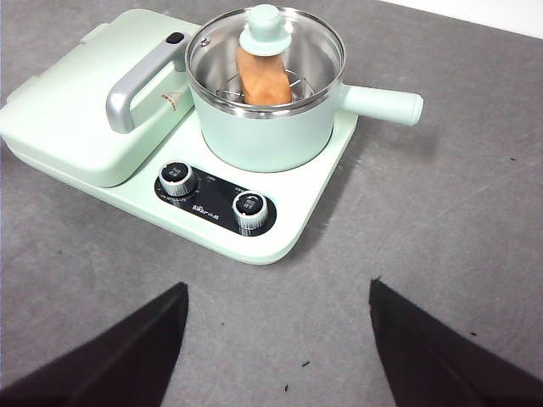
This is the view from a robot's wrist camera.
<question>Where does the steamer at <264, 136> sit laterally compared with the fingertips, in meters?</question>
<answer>left: 0.014</answer>
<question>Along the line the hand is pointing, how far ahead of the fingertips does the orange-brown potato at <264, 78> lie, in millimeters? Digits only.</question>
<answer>289</answer>
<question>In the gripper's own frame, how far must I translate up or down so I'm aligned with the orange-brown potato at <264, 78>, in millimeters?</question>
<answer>up: 50</answer>
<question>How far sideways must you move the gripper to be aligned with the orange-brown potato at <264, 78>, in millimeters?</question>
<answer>left: 14</answer>
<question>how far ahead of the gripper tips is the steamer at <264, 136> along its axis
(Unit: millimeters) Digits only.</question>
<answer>253</answer>
